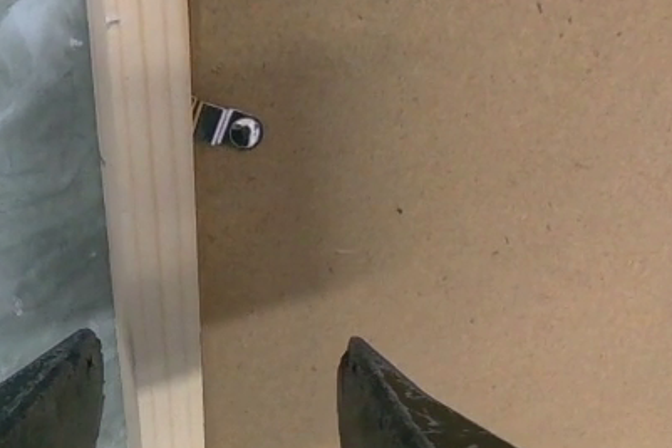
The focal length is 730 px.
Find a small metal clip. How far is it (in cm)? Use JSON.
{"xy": [223, 125], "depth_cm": 15.0}
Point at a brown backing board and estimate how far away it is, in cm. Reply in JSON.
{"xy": [594, 66], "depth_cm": 17.5}
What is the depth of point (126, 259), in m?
0.151
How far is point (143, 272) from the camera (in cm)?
15.3
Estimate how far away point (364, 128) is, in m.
0.161
